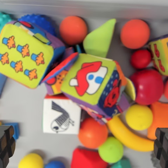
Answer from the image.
Operator: Edge to edge, how wide is the green ball at (111, 149)?
Robot: Approximately 56 millimeters.
Operator: Can you estimate how wide the yellow ball at (139, 117) actually is?
Robot: Approximately 60 millimeters.
Operator: nearer the camera? the orange ball at (93, 133) or the duck cube at (21, 56)
Robot: The duck cube.
